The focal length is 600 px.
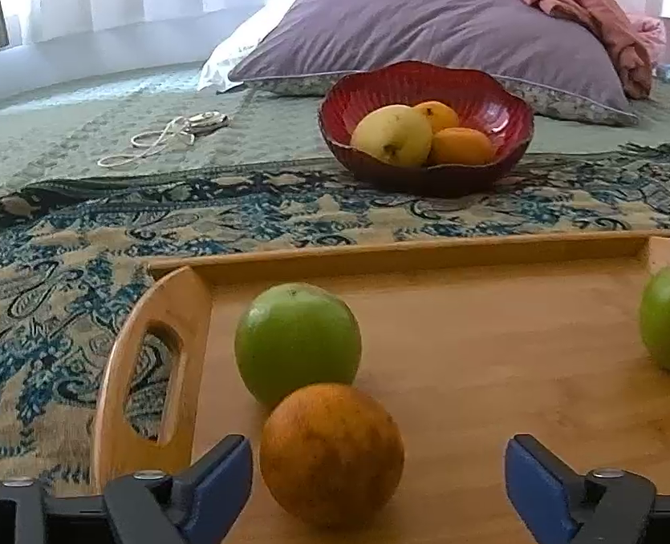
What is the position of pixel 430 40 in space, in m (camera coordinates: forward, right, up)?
(0.911, 0.149, 0.377)

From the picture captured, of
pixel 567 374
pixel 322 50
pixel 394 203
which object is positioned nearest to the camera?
pixel 567 374

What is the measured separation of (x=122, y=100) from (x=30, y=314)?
881 mm

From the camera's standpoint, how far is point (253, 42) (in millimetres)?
1067

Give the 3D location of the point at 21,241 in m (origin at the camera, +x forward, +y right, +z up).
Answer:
(0.483, -0.281, 0.030)

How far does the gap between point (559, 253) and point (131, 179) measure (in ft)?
1.397

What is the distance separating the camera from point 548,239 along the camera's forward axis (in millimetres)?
392

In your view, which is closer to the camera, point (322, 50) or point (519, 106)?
point (519, 106)

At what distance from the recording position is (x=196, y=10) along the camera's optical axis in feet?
4.996

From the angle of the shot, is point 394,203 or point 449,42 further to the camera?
point 449,42

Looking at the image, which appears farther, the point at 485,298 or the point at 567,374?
the point at 485,298

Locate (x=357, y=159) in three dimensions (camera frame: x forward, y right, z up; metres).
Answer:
(0.547, 0.020, 0.105)

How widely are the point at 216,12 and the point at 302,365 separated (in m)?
1.521

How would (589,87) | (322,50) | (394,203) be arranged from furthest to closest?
1. (322,50)
2. (589,87)
3. (394,203)

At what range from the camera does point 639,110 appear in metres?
0.942

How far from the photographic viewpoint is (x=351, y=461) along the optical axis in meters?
0.193

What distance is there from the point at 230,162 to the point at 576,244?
0.409 meters

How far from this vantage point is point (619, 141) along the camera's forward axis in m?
0.745

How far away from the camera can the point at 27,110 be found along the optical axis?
1.213 meters

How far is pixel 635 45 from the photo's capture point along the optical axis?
36.84 inches

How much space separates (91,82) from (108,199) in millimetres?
1121

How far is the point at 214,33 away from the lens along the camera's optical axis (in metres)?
1.558

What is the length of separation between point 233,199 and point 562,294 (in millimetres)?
303
